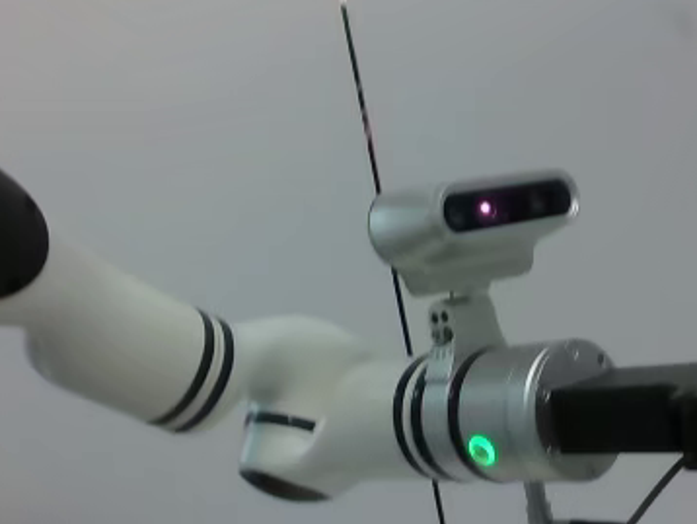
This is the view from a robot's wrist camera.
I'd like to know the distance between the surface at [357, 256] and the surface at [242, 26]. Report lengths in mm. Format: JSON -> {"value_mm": 178}
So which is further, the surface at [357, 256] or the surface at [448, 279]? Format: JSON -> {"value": "surface at [357, 256]"}
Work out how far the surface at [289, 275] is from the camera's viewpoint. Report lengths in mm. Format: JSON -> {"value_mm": 830}
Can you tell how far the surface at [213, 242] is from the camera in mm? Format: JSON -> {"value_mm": 827}
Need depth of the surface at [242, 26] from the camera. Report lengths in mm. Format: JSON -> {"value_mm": 831}
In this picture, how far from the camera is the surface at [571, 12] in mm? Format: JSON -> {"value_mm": 844}
